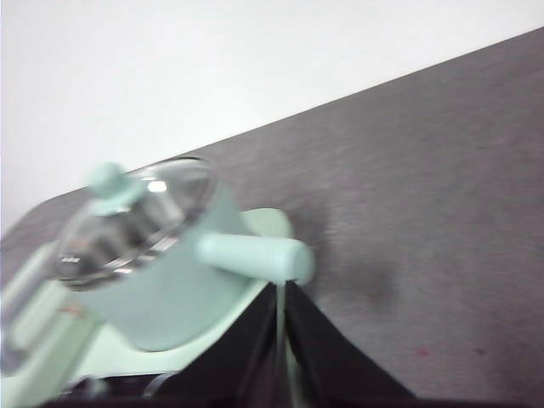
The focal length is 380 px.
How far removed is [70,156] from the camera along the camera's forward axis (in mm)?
914

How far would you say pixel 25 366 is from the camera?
0.312 meters

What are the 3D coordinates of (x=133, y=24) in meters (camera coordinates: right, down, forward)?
(-0.263, -0.324, 0.699)

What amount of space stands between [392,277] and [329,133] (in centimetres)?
33.0

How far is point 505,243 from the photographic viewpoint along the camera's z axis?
31.9cm

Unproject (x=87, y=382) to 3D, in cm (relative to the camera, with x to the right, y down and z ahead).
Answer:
(-14.4, 13.6, 29.0)

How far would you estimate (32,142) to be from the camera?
906mm

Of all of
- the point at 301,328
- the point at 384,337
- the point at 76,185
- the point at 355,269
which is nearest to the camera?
the point at 301,328

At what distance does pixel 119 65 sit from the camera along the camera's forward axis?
75.4cm

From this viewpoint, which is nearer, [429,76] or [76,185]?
[429,76]

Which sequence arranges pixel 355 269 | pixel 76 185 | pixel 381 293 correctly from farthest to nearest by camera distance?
pixel 76 185
pixel 355 269
pixel 381 293

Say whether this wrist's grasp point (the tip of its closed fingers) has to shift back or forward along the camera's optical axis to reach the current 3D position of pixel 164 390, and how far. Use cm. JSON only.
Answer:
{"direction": "back", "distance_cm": 5.4}

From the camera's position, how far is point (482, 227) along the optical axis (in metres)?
0.342

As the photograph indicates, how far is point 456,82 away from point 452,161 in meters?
0.205

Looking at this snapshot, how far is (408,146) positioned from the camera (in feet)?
1.615

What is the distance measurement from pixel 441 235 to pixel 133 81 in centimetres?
66.4

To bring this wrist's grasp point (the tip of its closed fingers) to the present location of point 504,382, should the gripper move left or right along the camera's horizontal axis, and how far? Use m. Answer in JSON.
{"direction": "right", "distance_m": 0.140}

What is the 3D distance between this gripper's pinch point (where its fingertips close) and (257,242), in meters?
0.134

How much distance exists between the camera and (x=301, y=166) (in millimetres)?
575

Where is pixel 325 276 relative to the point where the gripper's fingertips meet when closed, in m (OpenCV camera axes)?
(0.044, 0.043, 0.253)

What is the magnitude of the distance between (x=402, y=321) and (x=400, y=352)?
0.026 metres

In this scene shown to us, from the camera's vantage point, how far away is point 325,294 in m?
0.358

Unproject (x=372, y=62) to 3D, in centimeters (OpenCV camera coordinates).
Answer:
(16.3, -24.4, 66.9)

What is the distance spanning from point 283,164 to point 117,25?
1.361 ft

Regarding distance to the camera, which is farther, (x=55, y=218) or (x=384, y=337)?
(x=55, y=218)

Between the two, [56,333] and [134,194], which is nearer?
[134,194]

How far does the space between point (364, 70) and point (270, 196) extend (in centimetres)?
31.0
